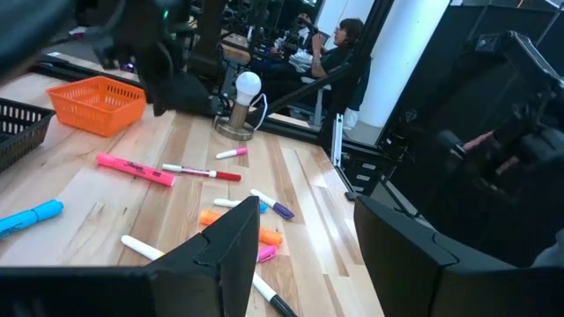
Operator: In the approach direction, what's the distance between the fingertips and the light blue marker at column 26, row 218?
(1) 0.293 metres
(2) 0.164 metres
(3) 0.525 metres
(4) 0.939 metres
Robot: 2
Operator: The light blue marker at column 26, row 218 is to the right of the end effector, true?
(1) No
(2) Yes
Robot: 1
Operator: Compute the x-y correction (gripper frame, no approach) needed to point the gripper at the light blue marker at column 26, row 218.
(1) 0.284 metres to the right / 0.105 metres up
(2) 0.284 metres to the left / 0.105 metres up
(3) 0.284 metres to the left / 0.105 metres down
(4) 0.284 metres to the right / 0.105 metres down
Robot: 3
